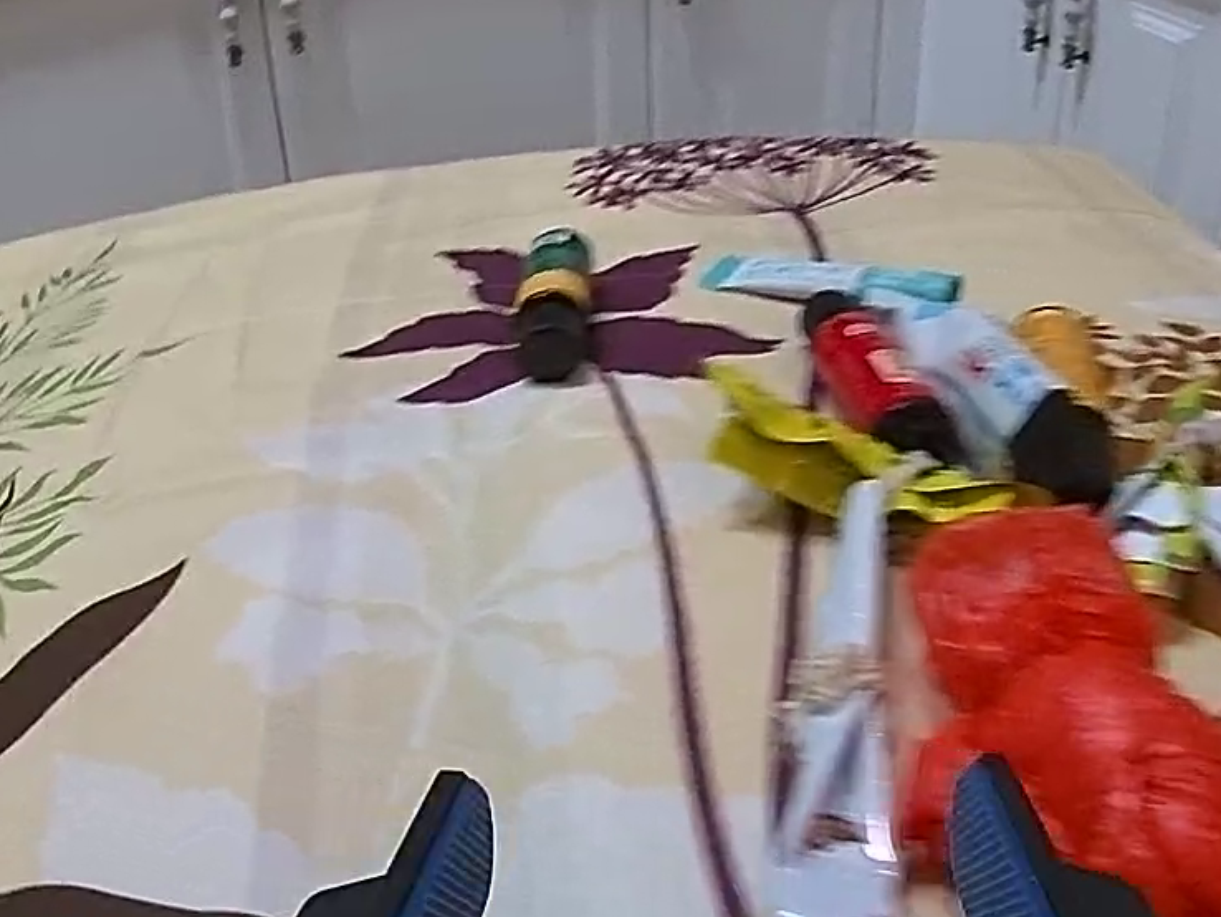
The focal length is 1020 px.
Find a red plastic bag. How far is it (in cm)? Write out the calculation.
Position in the image: (1013, 588)
Edge pixels: (923, 628), (1125, 575)
Apparent size = √((1125 − 923)² + (628 − 575)²) = 209 px
Physical size ≈ 3.8 cm
Depth = focal length × physical size ÷ apparent size = 1020 × 3.8 ÷ 209 = 18.5 cm
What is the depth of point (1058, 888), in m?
0.091
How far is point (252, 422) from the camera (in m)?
0.279
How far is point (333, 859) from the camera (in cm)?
16.9
